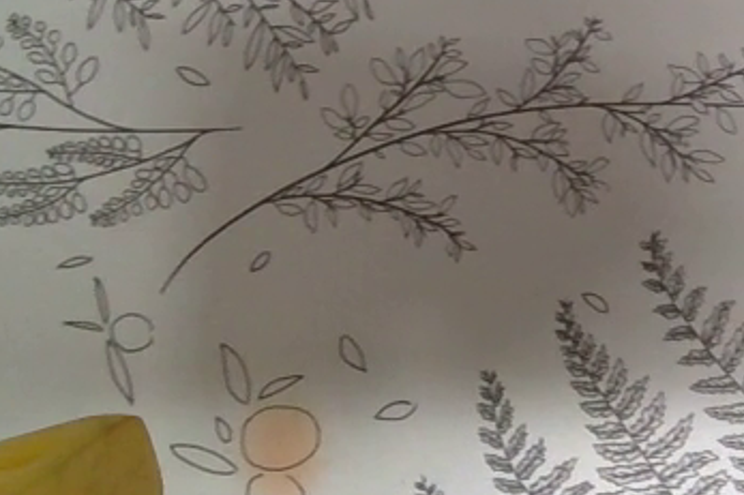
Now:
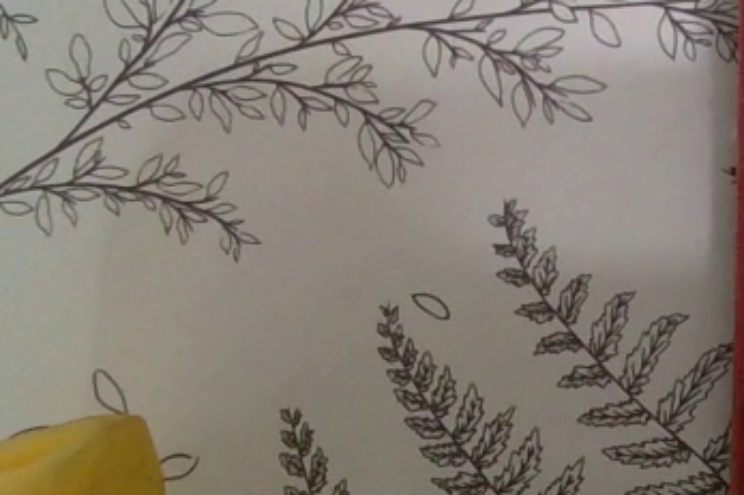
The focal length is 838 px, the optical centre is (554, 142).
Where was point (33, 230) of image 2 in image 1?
[301, 227]
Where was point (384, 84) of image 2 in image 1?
[574, 143]
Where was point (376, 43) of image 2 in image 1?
[570, 114]
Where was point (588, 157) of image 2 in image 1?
[709, 207]
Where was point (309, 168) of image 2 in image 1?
[516, 198]
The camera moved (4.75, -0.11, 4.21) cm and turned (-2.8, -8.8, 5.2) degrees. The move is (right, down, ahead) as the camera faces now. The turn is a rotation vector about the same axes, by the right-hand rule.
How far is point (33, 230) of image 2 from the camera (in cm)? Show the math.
Match in image 1: (301, 227)
Lens distortion: small
Corrected for the turn = (301, 227) rotated by (2.8, 8.8, -5.2) degrees = (443, 200)
Disparity in x = 443 - 33 = 410 px
Pixels from centre = 443 - 554 = -111 px
Depth = (focal length × move right - pixels from centre × move ahead) / disparity = (838 × 4.75 - (-111) × 4.21) / 410 = (3980.5 - (-467.31)) / 410 = 4447.81 / 410 = 10.8 cm
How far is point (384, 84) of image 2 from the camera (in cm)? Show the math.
Match in image 1: (574, 143)
Lens distortion: small
Corrected for the turn = (574, 143) rotated by (2.8, 8.8, -5.2) degrees = (702, 94)
Disparity in x = 702 - 384 = 318 px
Pixels from centre = 702 - 554 = 148 px
Depth = (focal length × move right - pixels from centre × move ahead) / disparity = (838 × 4.75 - 148 × 4.21) / 318 = (3980.5 - 623.08) / 318 = 3357.42 / 318 = 10.6 cm
